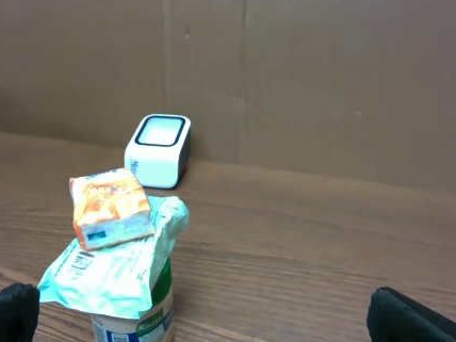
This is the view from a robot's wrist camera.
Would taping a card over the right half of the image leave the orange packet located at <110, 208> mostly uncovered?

Yes

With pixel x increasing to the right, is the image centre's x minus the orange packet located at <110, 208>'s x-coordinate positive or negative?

Positive

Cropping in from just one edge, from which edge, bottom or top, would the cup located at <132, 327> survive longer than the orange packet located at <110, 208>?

Top

